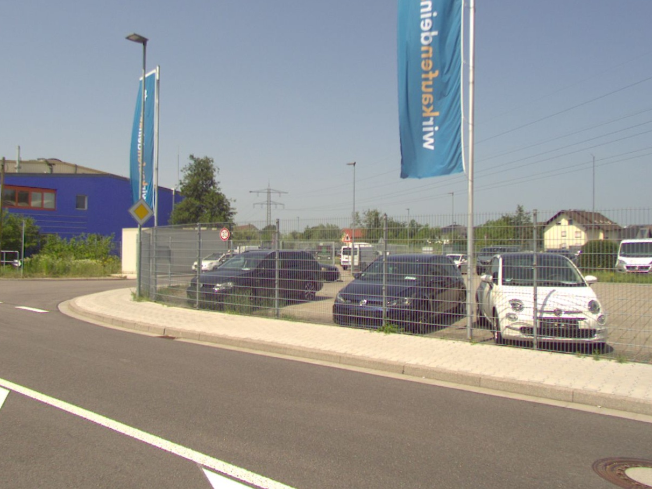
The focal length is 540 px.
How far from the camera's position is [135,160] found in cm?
1852

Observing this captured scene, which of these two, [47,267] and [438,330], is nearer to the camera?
[438,330]

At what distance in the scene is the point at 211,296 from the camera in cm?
1257

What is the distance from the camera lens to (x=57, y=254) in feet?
118

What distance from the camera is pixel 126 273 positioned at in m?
33.5

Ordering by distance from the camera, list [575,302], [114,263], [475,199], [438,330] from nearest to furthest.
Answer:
[575,302], [475,199], [438,330], [114,263]

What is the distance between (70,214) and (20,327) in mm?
33893

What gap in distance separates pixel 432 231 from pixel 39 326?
814cm

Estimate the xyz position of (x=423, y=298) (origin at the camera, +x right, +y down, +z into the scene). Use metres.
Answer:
(1.64, 0.89, 9.38)

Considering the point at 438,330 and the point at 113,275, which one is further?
the point at 113,275

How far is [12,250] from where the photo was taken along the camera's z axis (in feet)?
115

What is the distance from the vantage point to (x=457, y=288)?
9.12 m

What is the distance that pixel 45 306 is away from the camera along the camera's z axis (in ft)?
48.7

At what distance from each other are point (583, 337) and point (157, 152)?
47.4 ft

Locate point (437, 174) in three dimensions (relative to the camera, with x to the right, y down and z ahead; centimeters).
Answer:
(195, -122, 974)

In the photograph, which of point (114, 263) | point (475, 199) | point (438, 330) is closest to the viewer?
point (475, 199)

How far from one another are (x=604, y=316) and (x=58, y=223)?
4046 centimetres

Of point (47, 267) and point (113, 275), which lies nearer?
point (47, 267)

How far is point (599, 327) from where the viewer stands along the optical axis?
8546 mm

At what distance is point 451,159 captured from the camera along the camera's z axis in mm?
9607

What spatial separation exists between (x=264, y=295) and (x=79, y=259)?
28075 millimetres

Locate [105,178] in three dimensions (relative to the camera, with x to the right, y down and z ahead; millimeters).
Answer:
(-18587, -5376, 43591)

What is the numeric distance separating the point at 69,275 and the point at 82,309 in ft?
61.8
